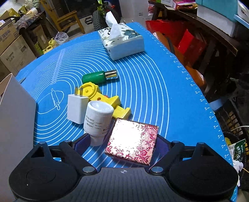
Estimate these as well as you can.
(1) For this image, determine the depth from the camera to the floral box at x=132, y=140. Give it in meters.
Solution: It's about 0.143 meters away.
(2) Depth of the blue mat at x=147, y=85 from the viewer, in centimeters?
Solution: Looks like 22.7 centimeters.
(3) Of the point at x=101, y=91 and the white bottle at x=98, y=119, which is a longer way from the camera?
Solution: The point at x=101, y=91, it's more distant.
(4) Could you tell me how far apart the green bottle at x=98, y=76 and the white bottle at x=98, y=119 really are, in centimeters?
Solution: About 12.6 centimeters.
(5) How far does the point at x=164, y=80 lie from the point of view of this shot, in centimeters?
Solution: It's about 22.7 centimeters away.
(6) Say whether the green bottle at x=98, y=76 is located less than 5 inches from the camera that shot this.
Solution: no
